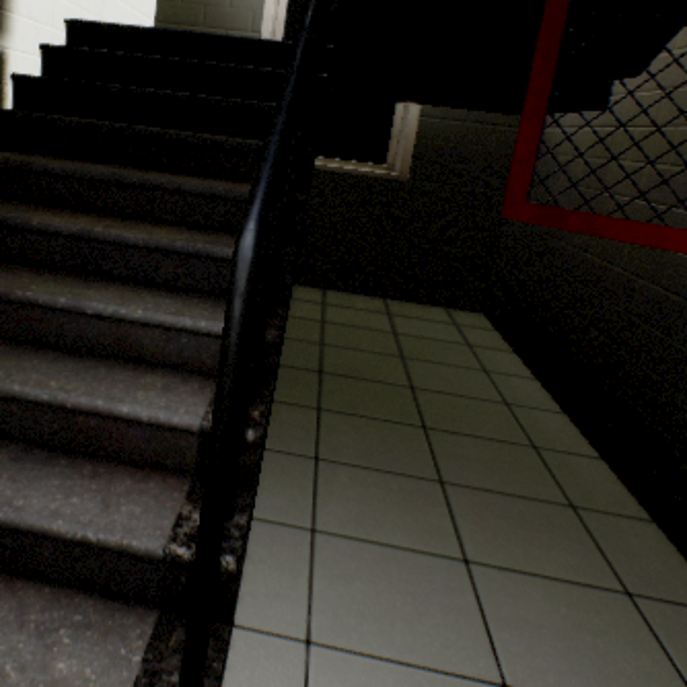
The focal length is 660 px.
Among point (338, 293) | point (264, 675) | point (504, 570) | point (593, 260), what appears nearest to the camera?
point (264, 675)

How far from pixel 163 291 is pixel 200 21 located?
368 centimetres

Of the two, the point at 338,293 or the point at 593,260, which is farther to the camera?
the point at 338,293

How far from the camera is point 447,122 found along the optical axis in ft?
17.2

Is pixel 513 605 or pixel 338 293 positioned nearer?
pixel 513 605

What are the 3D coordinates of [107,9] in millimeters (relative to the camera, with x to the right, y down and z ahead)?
(-1525, -2181, 3872)

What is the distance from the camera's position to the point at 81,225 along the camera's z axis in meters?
2.19

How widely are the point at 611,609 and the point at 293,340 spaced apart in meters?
2.35

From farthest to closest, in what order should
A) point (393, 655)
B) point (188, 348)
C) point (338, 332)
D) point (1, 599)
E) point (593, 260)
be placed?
1. point (338, 332)
2. point (593, 260)
3. point (188, 348)
4. point (393, 655)
5. point (1, 599)

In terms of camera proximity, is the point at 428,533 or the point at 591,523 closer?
the point at 428,533

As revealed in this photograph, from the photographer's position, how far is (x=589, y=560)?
253 centimetres

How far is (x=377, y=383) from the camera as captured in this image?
3753 mm

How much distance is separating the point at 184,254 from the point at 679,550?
2059 millimetres

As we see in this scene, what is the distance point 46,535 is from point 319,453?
1.48 meters

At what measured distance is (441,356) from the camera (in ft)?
14.5

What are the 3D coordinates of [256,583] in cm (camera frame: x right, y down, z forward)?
(-27, 69, 202)

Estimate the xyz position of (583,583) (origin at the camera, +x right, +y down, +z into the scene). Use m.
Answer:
(0.73, 0.74, 2.40)

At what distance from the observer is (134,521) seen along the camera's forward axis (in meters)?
1.57

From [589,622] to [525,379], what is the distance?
2183 mm

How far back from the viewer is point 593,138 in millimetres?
3869

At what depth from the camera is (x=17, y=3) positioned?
2731 millimetres

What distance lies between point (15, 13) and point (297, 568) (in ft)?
8.85

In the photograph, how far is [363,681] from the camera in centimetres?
178
